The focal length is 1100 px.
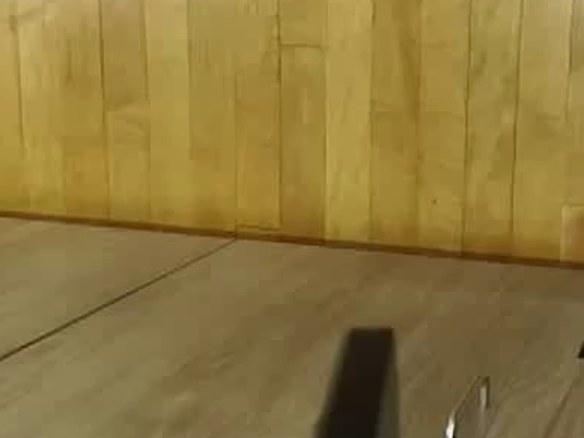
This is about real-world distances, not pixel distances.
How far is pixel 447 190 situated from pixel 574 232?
0.158 meters

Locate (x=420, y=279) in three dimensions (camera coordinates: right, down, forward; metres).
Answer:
(0.140, 0.065, 1.190)

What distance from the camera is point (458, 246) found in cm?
130.0

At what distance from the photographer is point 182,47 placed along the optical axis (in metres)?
1.397

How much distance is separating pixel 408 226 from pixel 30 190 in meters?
0.502

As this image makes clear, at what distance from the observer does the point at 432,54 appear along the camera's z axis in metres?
1.287

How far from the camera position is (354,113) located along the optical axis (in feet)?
4.367

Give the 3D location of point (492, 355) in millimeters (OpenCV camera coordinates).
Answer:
(173, 118, 937)

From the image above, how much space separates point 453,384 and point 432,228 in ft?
1.510

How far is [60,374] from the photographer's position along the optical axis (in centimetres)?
92.6

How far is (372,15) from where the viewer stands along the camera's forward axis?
130.7 cm

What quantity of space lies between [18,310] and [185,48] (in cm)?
43.0

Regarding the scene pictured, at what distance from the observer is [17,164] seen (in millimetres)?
1500

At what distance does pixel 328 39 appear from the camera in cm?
133.0

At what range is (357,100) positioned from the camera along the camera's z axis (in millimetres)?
1328

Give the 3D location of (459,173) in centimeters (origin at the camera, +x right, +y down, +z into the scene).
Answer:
(19.8, -5.4, 129.1)
